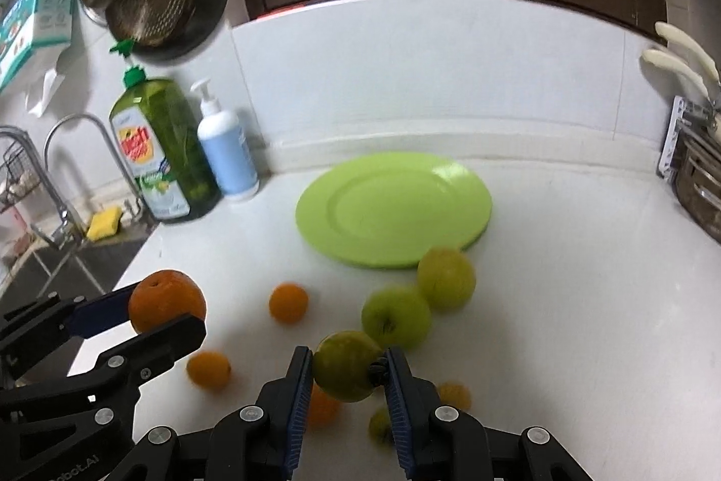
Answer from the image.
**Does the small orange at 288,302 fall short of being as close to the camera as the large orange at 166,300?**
Yes.

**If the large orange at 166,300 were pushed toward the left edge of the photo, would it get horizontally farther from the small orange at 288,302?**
Yes.

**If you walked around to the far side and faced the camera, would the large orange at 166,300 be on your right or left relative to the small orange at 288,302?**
Right.

